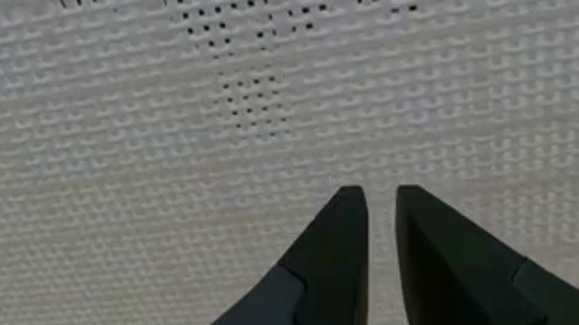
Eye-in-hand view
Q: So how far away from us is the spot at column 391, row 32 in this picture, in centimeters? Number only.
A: 12.4
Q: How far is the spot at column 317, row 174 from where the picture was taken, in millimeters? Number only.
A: 152
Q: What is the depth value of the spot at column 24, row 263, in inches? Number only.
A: 7.5
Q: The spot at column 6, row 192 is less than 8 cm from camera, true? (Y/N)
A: N
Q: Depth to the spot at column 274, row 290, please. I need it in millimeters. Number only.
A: 70
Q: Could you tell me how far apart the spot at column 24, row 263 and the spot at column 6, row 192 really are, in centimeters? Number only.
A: 2.8
